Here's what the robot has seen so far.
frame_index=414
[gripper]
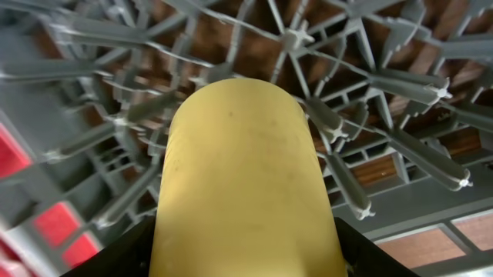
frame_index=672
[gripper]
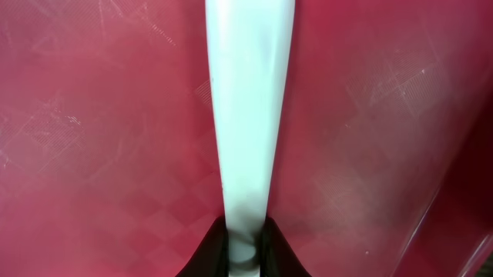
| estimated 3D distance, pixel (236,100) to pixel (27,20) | 2.4 inches. |
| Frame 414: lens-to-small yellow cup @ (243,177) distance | 3.1 inches. |
